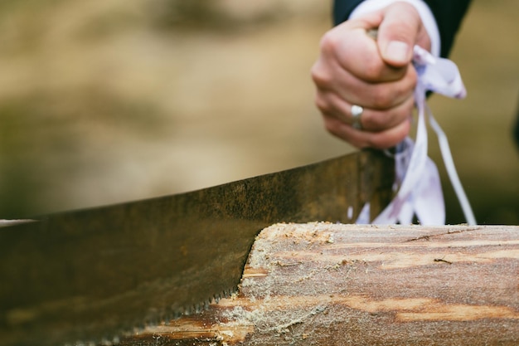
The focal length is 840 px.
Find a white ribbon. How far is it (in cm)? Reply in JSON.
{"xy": [416, 158], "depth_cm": 72.7}
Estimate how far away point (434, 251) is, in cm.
54.1
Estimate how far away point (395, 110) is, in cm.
76.6
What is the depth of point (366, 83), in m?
0.751
